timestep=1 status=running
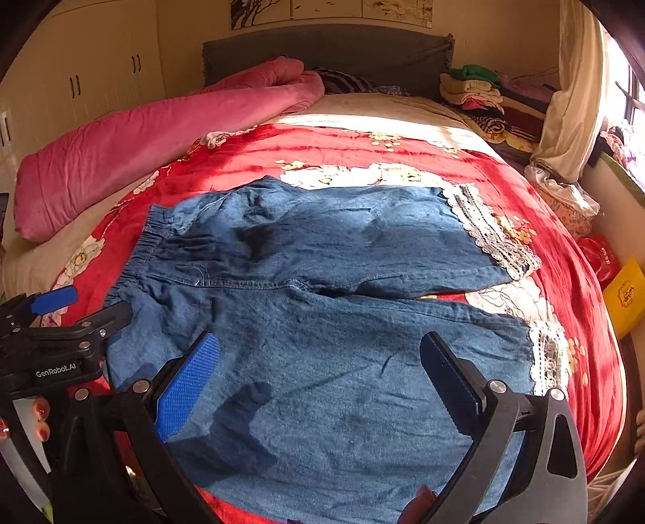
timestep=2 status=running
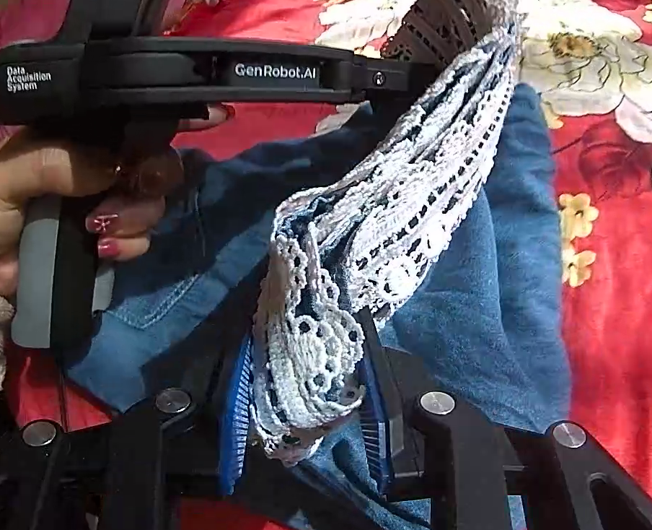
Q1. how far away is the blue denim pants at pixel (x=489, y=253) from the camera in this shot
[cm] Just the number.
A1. 16.8

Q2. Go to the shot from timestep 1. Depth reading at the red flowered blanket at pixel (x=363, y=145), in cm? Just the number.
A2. 51.2

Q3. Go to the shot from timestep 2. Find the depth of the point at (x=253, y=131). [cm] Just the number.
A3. 32.0

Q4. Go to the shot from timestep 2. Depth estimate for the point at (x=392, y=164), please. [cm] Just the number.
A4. 12.7

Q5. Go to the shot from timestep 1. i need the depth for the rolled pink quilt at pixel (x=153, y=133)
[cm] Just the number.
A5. 47.9

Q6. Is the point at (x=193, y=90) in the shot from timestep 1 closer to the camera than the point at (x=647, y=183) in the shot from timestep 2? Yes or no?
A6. No.

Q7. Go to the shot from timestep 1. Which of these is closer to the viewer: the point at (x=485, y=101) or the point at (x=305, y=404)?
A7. point at (x=305, y=404)

